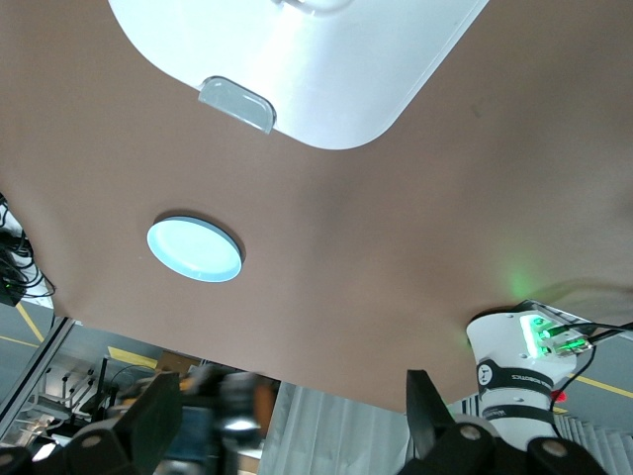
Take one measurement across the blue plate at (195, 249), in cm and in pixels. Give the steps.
Real size ≈ 18.7 cm
Edges: (152, 226), (239, 270)
Size in pixels = √((239 − 152)² + (270 − 226)²) = 97 px
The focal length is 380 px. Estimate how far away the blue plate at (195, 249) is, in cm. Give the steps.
Depth = focal length × real size / size in pixels = 380 × 18.7 / 97 = 73.3 cm
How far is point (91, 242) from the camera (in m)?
0.82
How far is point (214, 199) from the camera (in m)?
0.65
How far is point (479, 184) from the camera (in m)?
0.53
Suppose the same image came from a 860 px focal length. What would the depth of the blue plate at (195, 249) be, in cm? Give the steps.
Depth = focal length × real size / size in pixels = 860 × 18.7 / 97 = 165.8 cm
